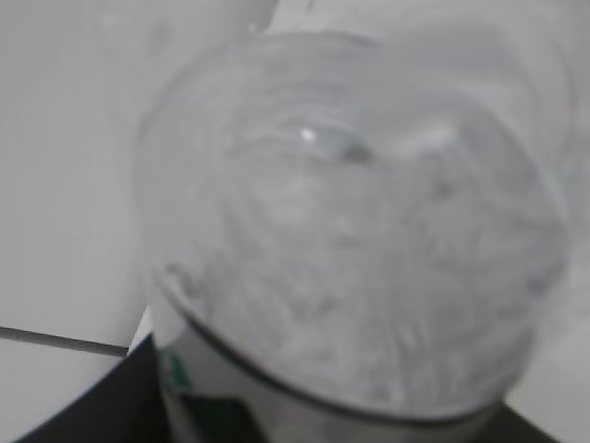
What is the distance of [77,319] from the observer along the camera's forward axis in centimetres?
33.3

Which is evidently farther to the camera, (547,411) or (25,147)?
(25,147)

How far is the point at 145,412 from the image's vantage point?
0.270 feet

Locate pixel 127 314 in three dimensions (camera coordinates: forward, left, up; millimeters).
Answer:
(360, 117, -65)

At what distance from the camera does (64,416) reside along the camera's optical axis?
0.077 m

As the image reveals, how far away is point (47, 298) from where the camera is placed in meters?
0.315

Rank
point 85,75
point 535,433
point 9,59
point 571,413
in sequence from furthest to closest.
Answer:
point 85,75 → point 9,59 → point 571,413 → point 535,433

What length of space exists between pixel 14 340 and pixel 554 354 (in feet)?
0.934

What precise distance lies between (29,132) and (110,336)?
0.146 m

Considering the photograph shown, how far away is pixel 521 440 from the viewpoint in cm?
7.5

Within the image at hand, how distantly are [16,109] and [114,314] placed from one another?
147mm

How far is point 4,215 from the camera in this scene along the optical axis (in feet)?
0.944

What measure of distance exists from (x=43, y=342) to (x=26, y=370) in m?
0.018

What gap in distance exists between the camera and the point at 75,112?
306 millimetres

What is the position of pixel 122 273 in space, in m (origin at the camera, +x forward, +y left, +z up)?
(0.351, 0.117, -0.036)

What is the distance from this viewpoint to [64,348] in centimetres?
33.1

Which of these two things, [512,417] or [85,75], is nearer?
[512,417]
